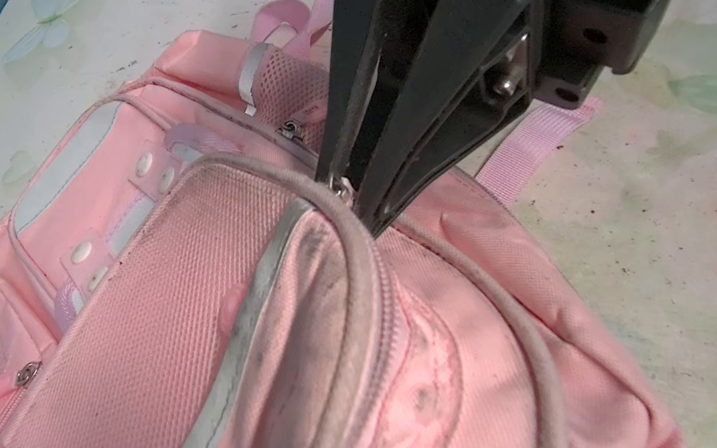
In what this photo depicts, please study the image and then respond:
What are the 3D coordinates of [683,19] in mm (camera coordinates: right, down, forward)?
(197, -117, 328)

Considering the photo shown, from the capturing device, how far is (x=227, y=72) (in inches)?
10.04

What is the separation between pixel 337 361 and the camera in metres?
0.09

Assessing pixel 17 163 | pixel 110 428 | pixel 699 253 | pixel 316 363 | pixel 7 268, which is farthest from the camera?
pixel 17 163

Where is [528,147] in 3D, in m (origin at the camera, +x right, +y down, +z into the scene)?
(0.099, -0.041, 0.295)

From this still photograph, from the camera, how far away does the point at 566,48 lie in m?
0.15

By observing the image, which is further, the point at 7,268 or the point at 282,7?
the point at 282,7

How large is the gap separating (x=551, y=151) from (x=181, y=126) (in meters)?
0.22

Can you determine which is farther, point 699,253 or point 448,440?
point 699,253

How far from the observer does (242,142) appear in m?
0.23

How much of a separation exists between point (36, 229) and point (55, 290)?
3.4cm

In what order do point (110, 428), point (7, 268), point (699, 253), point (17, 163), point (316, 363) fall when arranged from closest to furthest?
point (316, 363)
point (110, 428)
point (7, 268)
point (699, 253)
point (17, 163)

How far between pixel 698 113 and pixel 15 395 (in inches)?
15.56

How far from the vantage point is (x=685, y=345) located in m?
0.24

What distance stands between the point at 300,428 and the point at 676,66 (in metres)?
0.33

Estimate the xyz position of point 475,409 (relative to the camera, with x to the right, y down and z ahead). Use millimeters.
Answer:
(27, 41, 109)

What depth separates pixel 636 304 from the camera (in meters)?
0.25

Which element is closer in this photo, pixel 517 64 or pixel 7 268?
pixel 517 64

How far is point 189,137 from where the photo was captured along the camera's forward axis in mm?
243

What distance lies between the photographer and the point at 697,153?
0.28 metres

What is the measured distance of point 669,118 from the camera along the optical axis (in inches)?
11.66

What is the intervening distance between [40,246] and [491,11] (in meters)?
0.23

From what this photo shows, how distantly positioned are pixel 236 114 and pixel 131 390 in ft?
0.50
